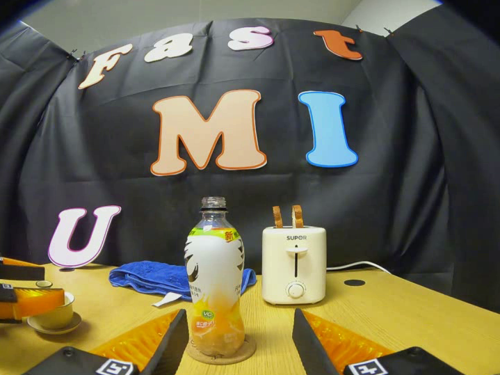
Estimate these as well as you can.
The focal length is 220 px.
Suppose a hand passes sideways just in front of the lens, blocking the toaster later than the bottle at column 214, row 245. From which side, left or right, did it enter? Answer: Left.
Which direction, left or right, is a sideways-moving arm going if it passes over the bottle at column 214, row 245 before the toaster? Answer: Right.
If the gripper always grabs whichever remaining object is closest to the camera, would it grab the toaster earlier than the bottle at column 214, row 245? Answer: No.
